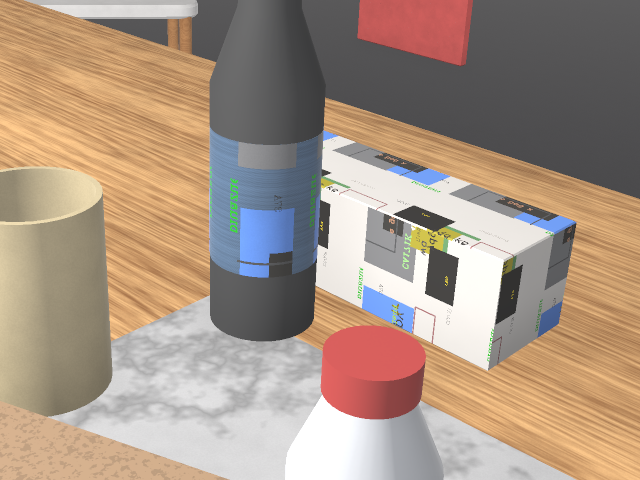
The box @ <439, 253> has a depth from the camera of 522 millimetres.
The distance between the lens and the surface at <101, 275> is 466 millimetres.
The depth of the surface at <559, 130> is 2914 millimetres.
The surface at <239, 246> has a depth from the camera of 516 millimetres.
The depth of the surface at <390, 54> is 3595 millimetres.
In the comparison between the surface at <267, 114> and the surface at <202, 258>, the closer to the camera is the surface at <267, 114>.
The estimated depth of the surface at <514, 313> from the camera is 523 millimetres.
